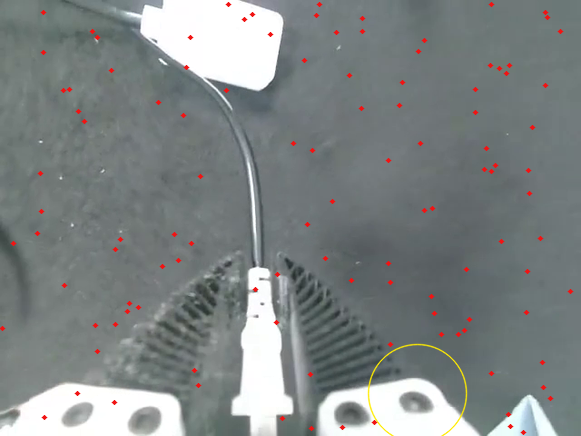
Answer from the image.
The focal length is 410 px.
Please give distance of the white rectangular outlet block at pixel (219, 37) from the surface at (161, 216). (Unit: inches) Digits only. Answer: 3.3
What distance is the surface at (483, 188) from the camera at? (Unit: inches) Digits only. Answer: 9.1
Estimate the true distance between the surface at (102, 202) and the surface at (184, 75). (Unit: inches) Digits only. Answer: 2.7
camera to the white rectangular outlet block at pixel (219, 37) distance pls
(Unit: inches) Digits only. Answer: 6.7
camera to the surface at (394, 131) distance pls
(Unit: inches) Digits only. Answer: 8.4
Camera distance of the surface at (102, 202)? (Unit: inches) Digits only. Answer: 7.4
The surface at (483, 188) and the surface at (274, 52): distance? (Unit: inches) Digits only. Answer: 5.5
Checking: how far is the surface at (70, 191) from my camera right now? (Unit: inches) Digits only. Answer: 7.2
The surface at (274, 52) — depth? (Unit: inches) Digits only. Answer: 7.0
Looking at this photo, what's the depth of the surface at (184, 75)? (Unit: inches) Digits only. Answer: 7.4
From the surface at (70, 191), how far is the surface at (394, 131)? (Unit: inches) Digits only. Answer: 6.2
